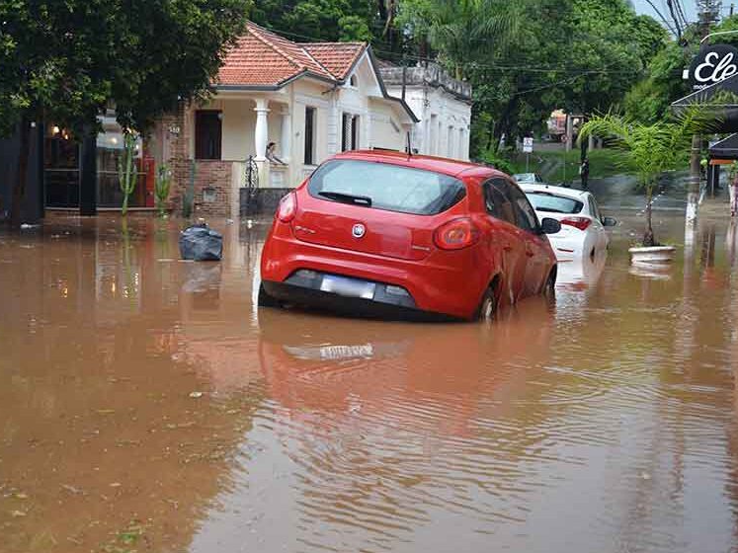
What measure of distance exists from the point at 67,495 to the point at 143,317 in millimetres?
5355

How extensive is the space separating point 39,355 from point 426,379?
9.62ft

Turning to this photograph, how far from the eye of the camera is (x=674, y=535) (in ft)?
15.0

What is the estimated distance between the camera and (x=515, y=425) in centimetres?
637

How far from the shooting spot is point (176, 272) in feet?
46.9

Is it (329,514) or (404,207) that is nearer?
(329,514)

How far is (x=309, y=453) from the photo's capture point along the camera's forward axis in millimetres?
5580

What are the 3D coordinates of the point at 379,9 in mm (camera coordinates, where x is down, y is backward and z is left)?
(-14251, -56660, -579)

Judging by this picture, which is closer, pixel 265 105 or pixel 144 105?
pixel 144 105

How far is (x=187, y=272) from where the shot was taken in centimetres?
1435

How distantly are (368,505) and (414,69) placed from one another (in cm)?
4351

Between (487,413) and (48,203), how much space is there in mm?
23835

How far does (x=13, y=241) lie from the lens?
18466 millimetres

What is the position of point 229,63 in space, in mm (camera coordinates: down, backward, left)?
(-6801, -33913, 4450)

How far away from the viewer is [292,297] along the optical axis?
9934mm

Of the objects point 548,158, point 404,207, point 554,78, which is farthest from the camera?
point 548,158

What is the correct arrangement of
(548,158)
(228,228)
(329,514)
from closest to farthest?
(329,514)
(228,228)
(548,158)

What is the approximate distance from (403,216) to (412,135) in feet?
126

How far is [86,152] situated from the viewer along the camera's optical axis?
1098 inches

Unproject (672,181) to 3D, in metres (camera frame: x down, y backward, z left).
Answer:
(-5.87, -65.48, -18.66)

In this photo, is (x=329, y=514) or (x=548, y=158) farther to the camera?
(x=548, y=158)

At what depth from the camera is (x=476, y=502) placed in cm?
492

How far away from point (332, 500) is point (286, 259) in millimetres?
5072
